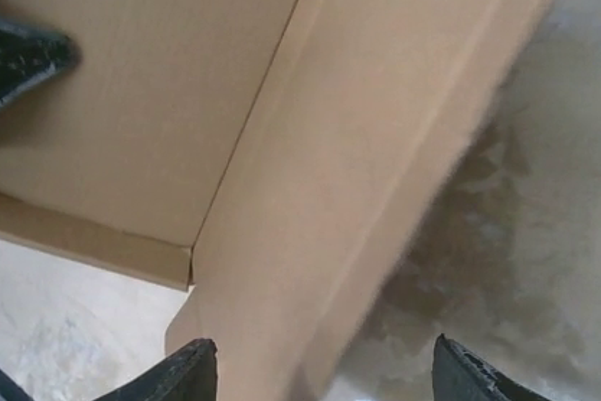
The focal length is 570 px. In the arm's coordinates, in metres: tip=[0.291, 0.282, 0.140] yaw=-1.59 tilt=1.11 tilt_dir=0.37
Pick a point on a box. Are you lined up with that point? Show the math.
Box: pixel (278, 93)
Where the gripper would land, going straight down: (495, 345)
Gap right in the picture ≈ -0.066 m
Gap up in the picture ≈ 0.107 m
Picture right, in the arm's axes = (cos(yaw), sin(yaw)) = (cos(-1.59), sin(-1.59)) = (-0.019, -1.000)
Picture up, in the arm's axes = (-sin(yaw), cos(yaw)) = (1.000, -0.019)
Move = gap right × picture right + gap up × picture up = -0.066 × (-0.019, -1.000) + 0.107 × (1.000, -0.019) = (0.108, 0.064) m
Target = tip + move = (0.291, 0.282) + (0.108, 0.064) = (0.399, 0.346) m
Distance to move = √(0.108² + 0.064²) = 0.126 m
Lined up (within 0.02 m)? 0.126 ≥ 0.02, so no
